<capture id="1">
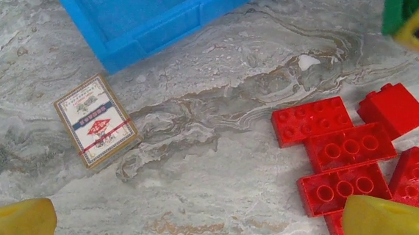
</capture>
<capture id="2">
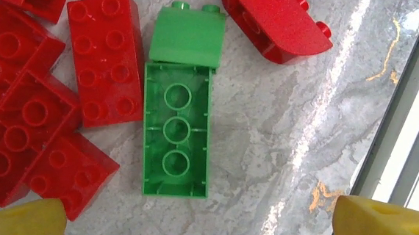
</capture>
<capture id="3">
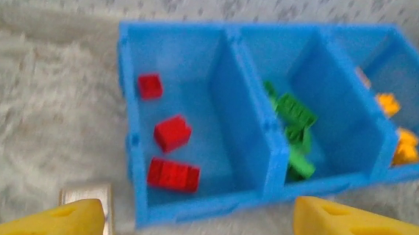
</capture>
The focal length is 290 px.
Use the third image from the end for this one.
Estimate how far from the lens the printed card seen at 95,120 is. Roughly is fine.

11 in from the camera.

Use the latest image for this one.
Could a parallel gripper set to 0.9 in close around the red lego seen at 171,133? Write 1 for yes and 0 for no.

0

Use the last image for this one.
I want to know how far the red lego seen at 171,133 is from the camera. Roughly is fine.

Somewhere near 15 in.

